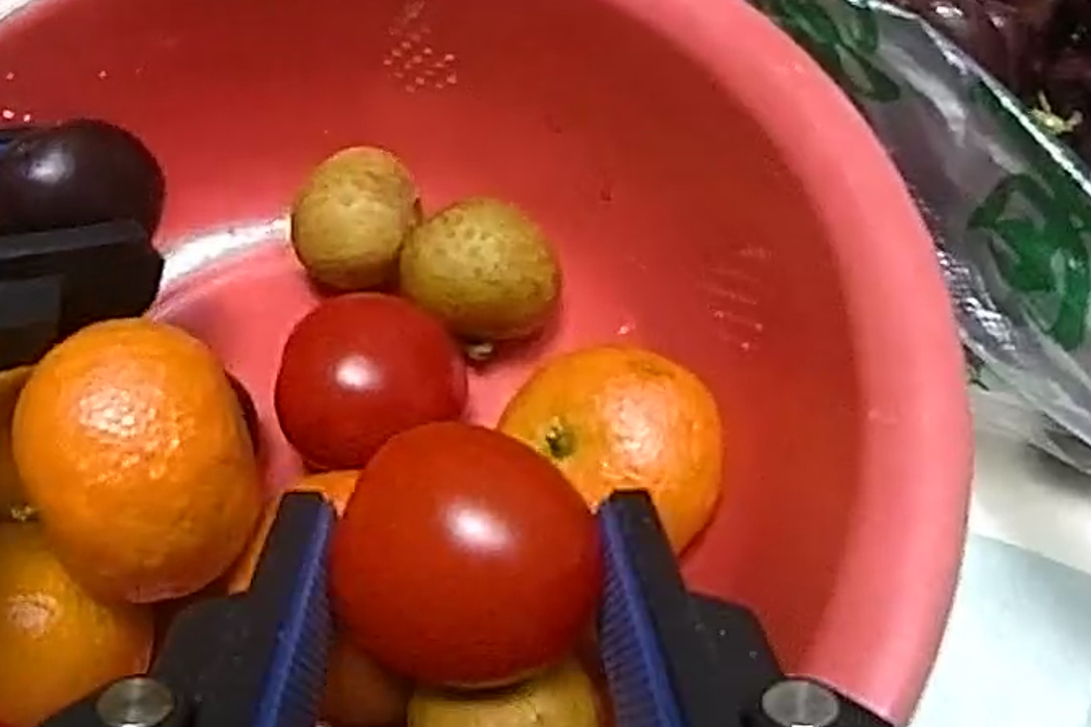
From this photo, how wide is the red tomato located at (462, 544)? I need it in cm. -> 3.0 cm.
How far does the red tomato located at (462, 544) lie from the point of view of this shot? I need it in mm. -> 105 mm.
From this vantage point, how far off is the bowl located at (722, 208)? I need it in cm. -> 15.4 cm.
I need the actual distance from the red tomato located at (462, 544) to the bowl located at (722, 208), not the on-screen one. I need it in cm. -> 7.5 cm.
